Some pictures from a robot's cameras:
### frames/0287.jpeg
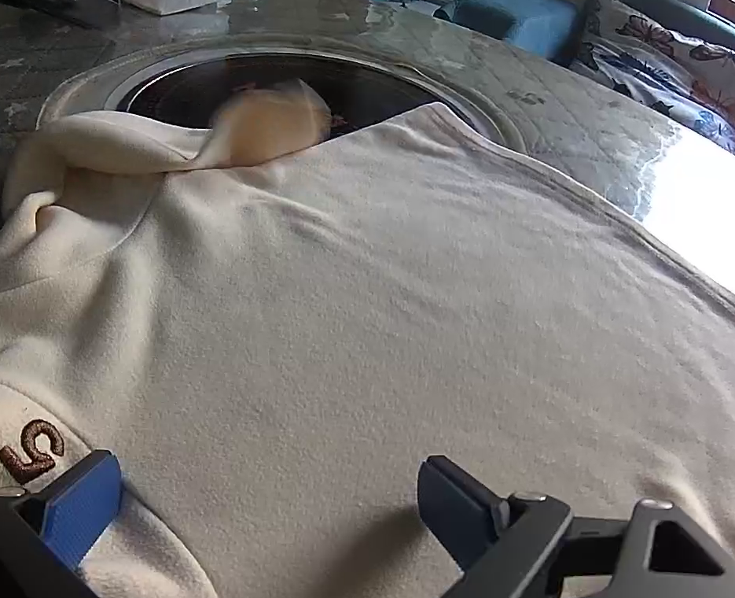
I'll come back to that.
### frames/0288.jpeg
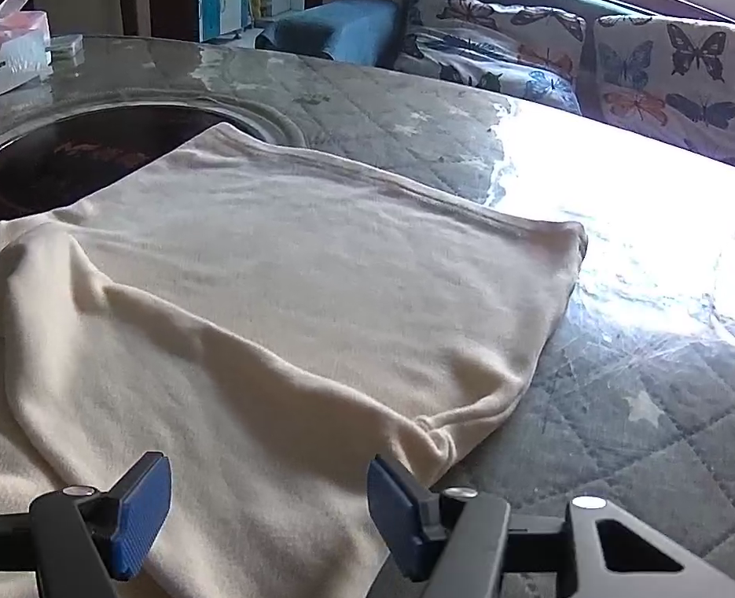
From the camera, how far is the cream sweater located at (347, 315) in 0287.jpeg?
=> 217 mm
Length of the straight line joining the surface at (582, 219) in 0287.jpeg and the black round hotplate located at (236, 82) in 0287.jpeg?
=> 253 mm
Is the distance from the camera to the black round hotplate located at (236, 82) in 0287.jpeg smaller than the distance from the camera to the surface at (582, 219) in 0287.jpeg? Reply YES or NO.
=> NO
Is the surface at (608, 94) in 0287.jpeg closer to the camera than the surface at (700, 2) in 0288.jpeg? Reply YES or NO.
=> YES
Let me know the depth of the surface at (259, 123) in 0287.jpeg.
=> 292 mm
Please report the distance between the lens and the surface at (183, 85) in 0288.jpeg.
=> 541 mm
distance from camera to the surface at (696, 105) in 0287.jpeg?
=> 1495 mm
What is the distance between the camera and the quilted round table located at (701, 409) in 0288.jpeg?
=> 248 mm
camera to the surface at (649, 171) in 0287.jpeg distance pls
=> 395 mm
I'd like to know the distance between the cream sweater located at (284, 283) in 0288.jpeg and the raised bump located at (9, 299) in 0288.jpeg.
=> 130 mm
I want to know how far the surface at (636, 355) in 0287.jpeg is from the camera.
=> 233 mm
